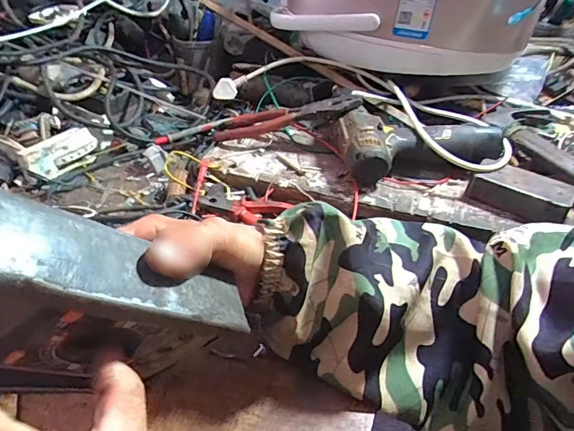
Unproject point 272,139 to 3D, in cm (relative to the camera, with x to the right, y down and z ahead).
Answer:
(-2.1, -10.7, 61.3)

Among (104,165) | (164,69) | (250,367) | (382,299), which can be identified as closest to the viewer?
(382,299)

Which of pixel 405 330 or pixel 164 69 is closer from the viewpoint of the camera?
pixel 405 330

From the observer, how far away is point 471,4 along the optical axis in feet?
1.820

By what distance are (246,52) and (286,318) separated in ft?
1.824

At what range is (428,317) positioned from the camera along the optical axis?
1.178ft

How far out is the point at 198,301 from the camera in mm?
255

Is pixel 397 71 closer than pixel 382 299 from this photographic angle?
No

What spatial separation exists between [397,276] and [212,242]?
6.37 inches

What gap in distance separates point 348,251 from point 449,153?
23.7 cm

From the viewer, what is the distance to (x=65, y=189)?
0.540 meters

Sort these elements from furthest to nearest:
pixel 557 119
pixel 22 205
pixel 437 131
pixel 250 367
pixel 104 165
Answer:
pixel 557 119, pixel 104 165, pixel 437 131, pixel 250 367, pixel 22 205

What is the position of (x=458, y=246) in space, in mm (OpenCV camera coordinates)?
(152, 27, 382)

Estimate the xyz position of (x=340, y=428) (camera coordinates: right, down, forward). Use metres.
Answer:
(0.040, 0.160, 0.324)

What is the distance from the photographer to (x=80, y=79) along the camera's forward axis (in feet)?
2.093

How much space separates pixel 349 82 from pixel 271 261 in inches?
16.79

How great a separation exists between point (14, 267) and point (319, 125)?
20.20 inches

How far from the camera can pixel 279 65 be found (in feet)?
2.153

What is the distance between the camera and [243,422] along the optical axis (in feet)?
1.058

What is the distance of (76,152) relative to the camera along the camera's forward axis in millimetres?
573

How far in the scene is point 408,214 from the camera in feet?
1.602

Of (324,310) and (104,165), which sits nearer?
(324,310)

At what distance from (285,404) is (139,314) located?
17.0cm
